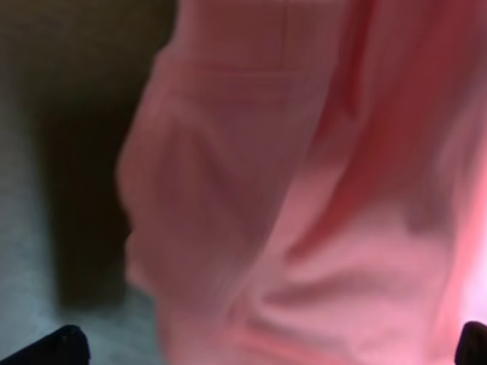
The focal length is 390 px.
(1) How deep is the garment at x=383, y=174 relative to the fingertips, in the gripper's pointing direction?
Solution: 2.3 in ahead.
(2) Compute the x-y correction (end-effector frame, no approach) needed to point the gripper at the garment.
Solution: Needs 1.7 in right and 0.8 in up to point at the garment.
